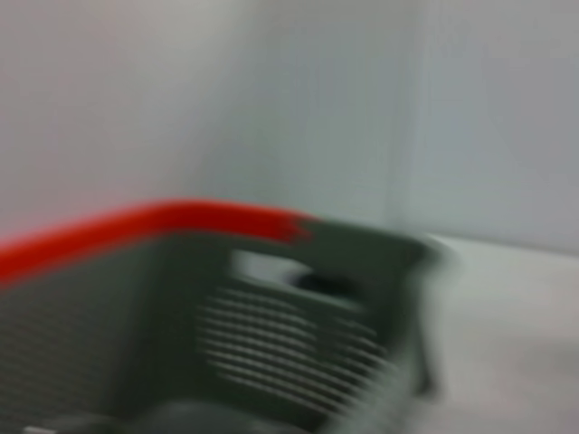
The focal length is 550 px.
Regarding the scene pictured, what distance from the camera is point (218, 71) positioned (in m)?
0.495

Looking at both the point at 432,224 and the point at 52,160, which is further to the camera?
the point at 432,224

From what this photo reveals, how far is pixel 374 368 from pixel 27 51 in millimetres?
313

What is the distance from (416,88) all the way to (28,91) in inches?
25.10

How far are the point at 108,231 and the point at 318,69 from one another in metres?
0.333

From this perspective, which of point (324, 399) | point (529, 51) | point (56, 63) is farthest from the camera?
point (529, 51)

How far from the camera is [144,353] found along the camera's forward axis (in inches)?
17.98

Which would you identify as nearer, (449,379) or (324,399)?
(324,399)

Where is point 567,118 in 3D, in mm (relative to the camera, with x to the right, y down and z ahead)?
(391, -141, 765)

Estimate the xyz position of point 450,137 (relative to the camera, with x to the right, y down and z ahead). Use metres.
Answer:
(0.259, -0.129, 0.857)

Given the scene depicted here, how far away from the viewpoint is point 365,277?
37.8cm

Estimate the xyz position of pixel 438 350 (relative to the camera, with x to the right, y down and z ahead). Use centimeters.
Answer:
(15.9, 13.4, 57.1)

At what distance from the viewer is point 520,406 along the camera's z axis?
0.481 meters

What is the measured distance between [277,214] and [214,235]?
0.200ft

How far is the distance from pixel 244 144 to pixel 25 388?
0.943ft

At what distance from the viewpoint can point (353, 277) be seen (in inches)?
15.16

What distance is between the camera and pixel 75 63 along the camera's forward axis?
1.244 feet

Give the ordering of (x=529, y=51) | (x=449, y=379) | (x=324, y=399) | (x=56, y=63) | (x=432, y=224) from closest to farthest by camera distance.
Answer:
1. (x=56, y=63)
2. (x=324, y=399)
3. (x=449, y=379)
4. (x=529, y=51)
5. (x=432, y=224)

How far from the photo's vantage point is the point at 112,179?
16.61 inches

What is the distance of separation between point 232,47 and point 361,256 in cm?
24.4

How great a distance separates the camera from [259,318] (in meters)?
0.445

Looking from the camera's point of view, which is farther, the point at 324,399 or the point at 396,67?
the point at 396,67

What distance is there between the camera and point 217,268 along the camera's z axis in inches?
17.69
